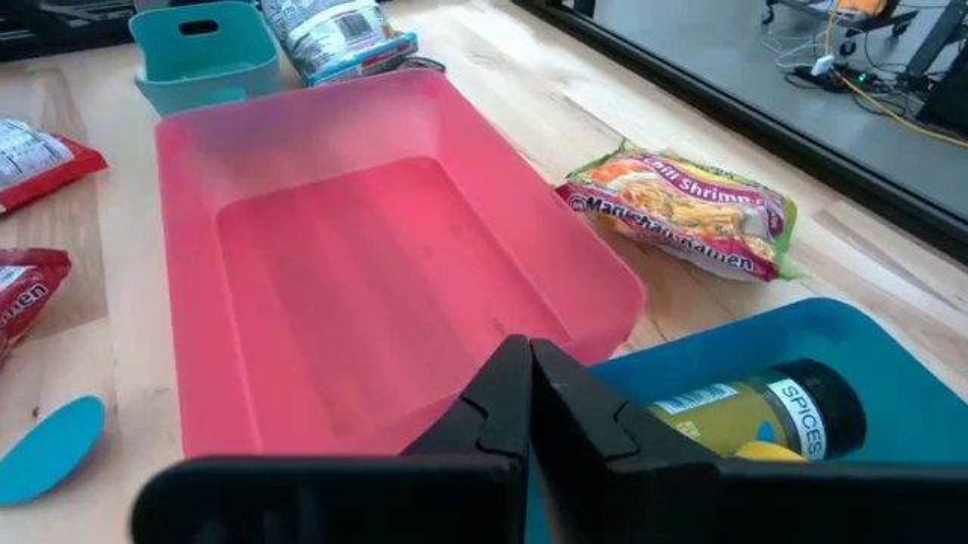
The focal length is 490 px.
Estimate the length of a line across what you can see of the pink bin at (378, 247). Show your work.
Physical size ≈ 19.7 cm
Edge pixels: (170, 282), (603, 243)
Size in the image = √((603 − 170)² + (282 − 243)²) = 435 px
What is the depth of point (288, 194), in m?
0.36
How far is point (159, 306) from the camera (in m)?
0.29
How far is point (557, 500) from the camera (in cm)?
7.7
